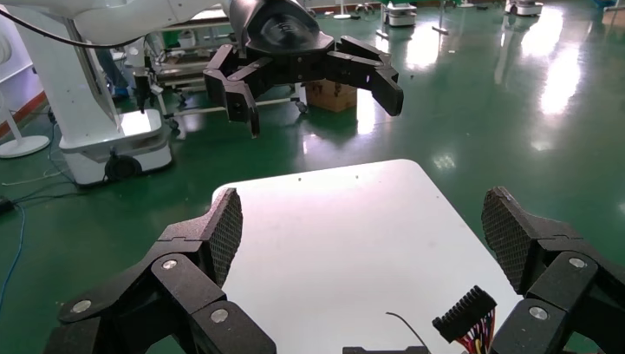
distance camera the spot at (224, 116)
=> 114.0 in
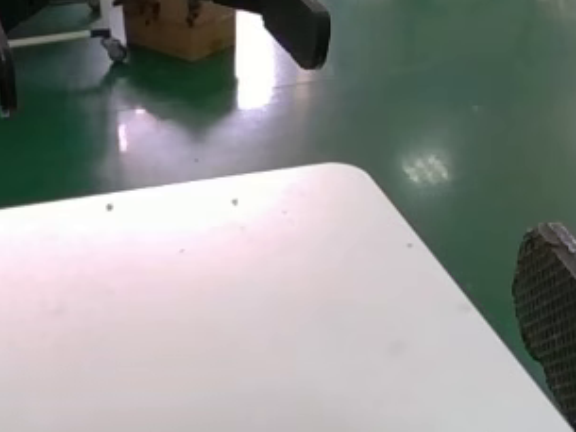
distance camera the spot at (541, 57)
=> 115.1 in
